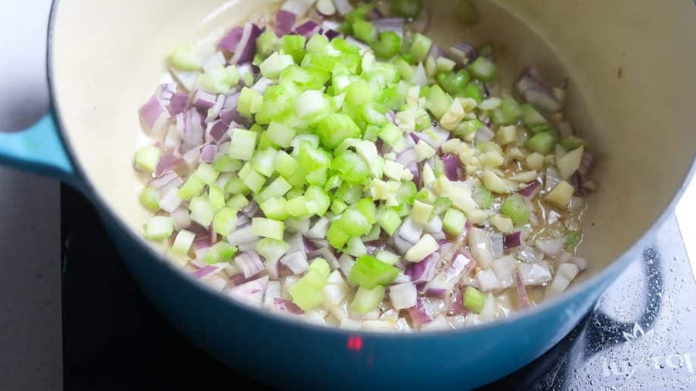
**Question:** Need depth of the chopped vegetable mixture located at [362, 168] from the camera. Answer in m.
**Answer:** 0.453 m or so.

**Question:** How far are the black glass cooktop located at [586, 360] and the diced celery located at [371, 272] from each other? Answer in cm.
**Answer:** I get 9.0 cm.

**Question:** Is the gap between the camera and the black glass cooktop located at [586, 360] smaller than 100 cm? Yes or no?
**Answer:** yes

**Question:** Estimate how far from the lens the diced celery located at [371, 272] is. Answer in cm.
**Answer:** 43.6 cm from the camera.

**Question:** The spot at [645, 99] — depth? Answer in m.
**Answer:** 0.477 m.

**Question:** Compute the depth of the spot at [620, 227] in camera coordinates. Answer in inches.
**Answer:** I'd estimate 18.1 in.

